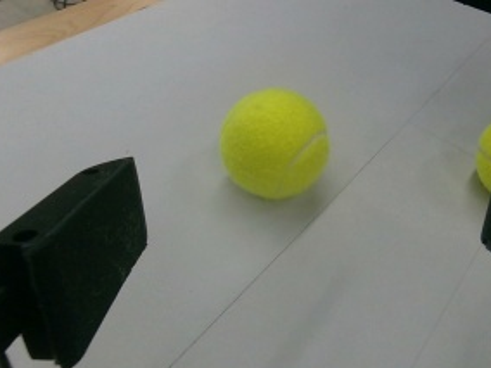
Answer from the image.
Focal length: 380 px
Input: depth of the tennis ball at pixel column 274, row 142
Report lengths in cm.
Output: 20.1 centimetres
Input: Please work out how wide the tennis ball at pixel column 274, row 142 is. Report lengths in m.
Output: 0.062 metres
